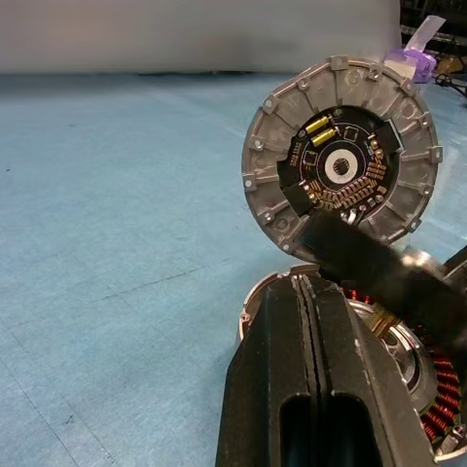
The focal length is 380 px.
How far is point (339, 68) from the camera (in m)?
0.155
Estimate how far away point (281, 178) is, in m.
0.168
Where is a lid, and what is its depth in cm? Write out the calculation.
Location: (341, 140)
Edge pixels: (244, 189), (433, 125)
Apparent size = √((433 − 244)² + (189 − 125)²) = 200 px
Physical size ≈ 8.8 cm
Distance = focal length × physical size / apparent size = 380 × 8.8 / 200 = 16.7 cm
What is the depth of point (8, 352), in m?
0.149
